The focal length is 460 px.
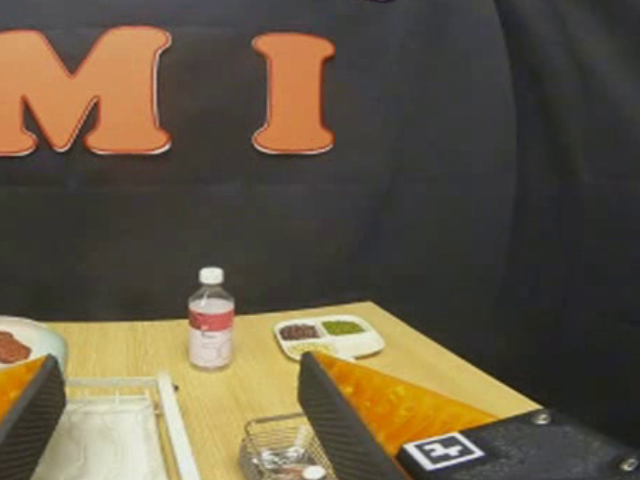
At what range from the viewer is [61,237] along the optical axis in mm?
705

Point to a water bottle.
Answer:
[210,319]

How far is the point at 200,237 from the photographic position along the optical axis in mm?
794

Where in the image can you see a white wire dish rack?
[176, 448]

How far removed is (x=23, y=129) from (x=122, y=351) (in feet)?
1.512

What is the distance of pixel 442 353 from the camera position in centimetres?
71.9

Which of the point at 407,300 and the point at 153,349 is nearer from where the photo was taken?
the point at 153,349

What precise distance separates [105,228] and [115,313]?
0.600ft

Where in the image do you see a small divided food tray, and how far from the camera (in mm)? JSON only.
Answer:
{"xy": [329, 333], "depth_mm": 746}

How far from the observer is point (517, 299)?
101.9 cm

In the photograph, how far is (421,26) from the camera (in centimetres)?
86.3

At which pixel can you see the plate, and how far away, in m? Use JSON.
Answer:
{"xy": [51, 343], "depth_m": 0.595}

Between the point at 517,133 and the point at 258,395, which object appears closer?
the point at 258,395

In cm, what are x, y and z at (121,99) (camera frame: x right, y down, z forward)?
(-32.2, -27.1, 68.8)

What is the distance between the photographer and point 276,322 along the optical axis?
829mm

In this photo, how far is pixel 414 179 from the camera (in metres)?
0.917

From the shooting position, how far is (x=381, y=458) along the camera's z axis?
0.096 metres

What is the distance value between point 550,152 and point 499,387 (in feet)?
1.880

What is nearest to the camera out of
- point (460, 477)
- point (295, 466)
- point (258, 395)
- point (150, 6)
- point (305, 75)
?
point (460, 477)

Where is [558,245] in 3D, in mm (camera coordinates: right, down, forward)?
(525, 25, 910)

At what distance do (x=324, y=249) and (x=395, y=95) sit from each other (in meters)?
0.369
